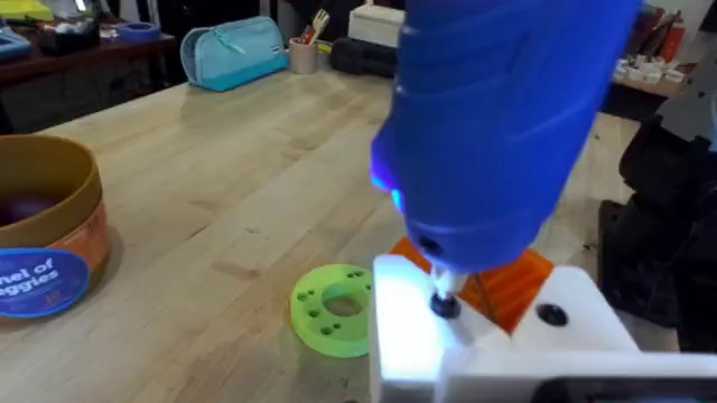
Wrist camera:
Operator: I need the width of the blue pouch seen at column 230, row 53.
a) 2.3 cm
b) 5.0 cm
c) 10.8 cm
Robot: c
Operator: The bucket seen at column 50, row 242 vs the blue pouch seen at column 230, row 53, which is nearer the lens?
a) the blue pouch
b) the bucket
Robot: b
